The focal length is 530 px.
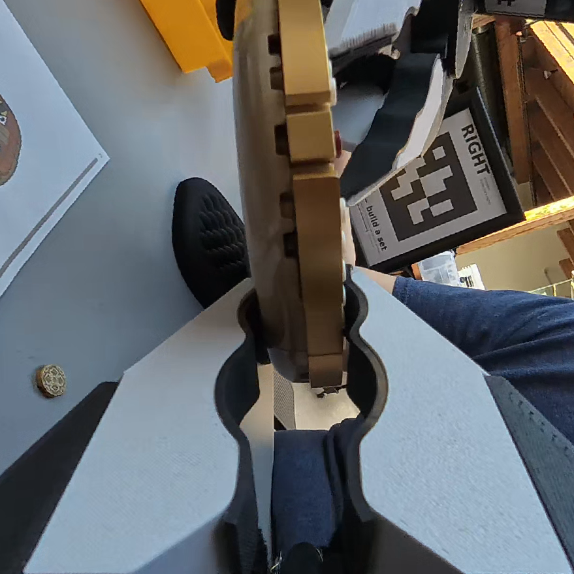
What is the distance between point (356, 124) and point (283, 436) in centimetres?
36.0

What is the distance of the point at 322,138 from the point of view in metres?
0.091

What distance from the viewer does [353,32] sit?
0.465 feet

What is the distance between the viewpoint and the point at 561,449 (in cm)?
7.7

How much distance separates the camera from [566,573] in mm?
60

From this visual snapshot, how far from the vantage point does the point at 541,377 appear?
0.413 meters

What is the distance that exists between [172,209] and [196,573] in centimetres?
38.6

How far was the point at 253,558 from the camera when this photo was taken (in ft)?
1.148

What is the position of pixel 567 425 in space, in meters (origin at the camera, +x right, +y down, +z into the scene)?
(0.221, 0.109, 0.393)

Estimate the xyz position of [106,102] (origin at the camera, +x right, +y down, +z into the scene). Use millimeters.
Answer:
(-124, -127, 386)

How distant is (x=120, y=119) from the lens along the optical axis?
1.300 ft

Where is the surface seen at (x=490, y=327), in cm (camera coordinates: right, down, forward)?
(18.2, 3.7, 45.3)

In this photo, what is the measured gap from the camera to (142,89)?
0.448m

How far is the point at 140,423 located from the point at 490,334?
1.374 feet

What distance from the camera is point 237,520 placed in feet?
0.229
